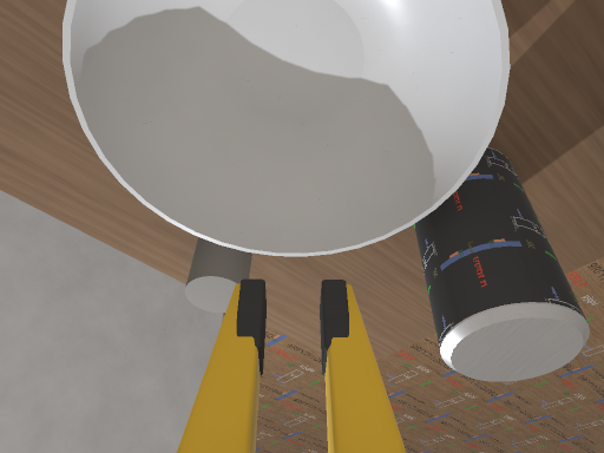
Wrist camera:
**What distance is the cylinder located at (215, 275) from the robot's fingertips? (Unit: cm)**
Roughly 19.4 centimeters.

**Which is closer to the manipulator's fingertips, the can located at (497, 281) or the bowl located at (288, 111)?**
The can.

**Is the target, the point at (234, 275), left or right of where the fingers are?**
Left.

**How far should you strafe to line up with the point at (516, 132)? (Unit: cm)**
Right by 12.9 centimeters.

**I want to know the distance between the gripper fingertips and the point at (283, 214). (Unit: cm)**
Roughly 16.3 centimeters.

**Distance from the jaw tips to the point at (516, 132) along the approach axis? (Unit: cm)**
Roughly 15.9 centimeters.

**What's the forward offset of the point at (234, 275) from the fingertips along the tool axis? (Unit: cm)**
Roughly 12.7 centimeters.

